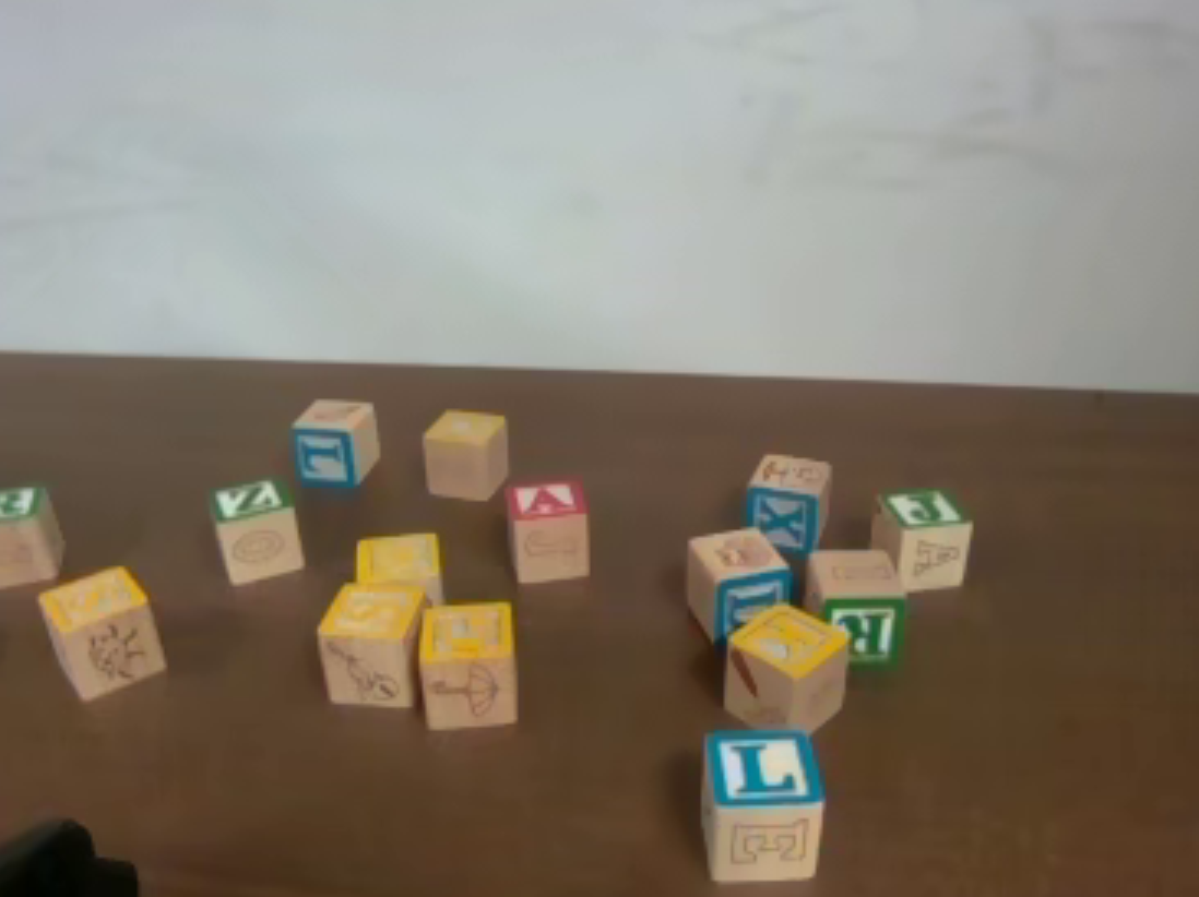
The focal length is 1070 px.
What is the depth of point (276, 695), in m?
0.380
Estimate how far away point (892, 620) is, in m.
0.385
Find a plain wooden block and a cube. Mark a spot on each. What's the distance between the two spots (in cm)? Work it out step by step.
Plain wooden block: at (368, 626), depth ~ 36.5 cm
Cube: at (99, 617), depth ~ 37.1 cm
Offset across the image ~ 9.6 cm
Depth offset = 37.1 - 36.5 = 0.6 cm
Total distance = sqrt(offset across the image**2 + depth offset**2) = sqrt(9.6**2 + 0.6**2) = 9.6 cm
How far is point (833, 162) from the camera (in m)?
0.563
